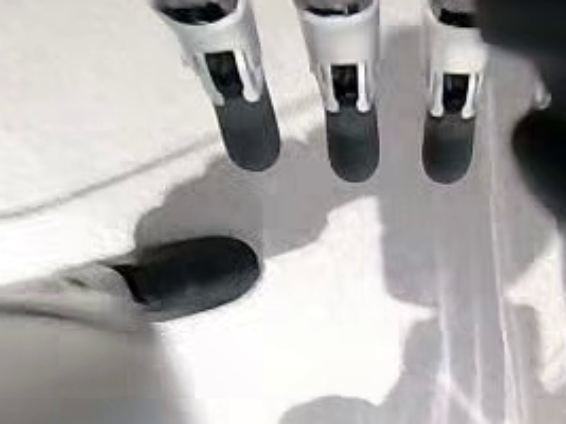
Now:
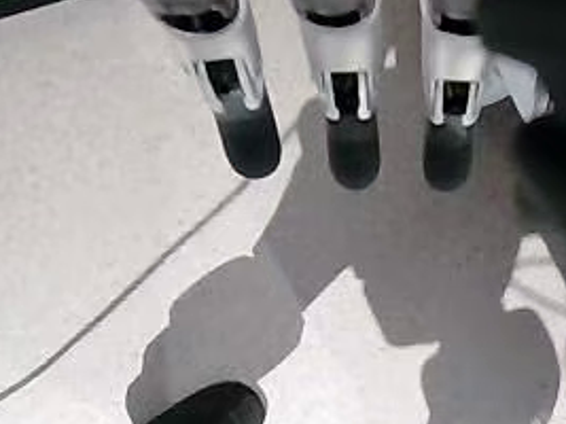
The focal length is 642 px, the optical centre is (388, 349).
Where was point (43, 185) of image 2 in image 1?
out of view
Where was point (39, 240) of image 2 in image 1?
[101, 46]
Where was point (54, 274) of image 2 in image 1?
[105, 85]
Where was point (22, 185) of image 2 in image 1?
out of view
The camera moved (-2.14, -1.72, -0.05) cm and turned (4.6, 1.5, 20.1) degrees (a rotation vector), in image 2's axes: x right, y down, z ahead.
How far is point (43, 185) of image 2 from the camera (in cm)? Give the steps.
In image 1: out of view, so can't triangulate
Estimated depth ≈ 56.8 cm
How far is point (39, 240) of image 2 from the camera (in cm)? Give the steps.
In image 1: (101, 46)
Lens distortion: too large to triangulate
Estimated depth ≈ 56.0 cm
